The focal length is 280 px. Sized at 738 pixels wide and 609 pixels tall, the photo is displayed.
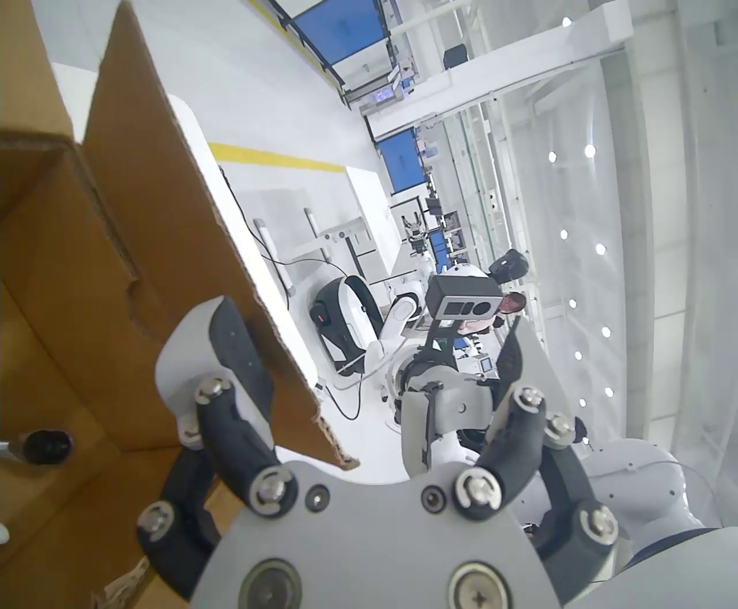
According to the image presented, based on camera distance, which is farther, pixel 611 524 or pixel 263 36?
pixel 263 36

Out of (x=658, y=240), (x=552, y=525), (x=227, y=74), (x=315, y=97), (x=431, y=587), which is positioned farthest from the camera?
(x=658, y=240)

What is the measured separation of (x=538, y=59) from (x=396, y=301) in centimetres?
462.5

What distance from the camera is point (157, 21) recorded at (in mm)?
1203

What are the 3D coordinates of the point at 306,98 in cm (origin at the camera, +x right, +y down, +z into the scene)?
(-77.6, -226.9, 294.3)

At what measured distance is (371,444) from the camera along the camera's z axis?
228.6 centimetres

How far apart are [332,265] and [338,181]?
1.386 metres

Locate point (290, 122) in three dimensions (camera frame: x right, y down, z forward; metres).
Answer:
(-0.777, -1.646, 2.431)

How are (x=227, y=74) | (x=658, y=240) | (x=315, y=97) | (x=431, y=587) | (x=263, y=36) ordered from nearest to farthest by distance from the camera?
1. (x=431, y=587)
2. (x=227, y=74)
3. (x=263, y=36)
4. (x=315, y=97)
5. (x=658, y=240)

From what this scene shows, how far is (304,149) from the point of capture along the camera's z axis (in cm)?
258.7

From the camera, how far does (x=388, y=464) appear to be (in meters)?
2.494

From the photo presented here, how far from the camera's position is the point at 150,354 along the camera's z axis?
7.38 inches

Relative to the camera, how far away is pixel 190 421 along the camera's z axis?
0.078m

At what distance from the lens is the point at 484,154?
19.021 feet

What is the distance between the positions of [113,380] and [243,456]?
22.5 centimetres

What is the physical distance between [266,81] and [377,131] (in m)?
3.509

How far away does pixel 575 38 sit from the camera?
3.421m

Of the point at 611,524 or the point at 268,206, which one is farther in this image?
the point at 268,206

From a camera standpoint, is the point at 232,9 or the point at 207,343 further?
the point at 232,9

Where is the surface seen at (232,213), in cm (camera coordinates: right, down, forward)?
(-26.8, -17.0, 50.3)

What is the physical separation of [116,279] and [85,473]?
19.2 cm

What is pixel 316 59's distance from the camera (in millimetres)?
3588

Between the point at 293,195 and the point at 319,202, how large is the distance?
1.452 feet
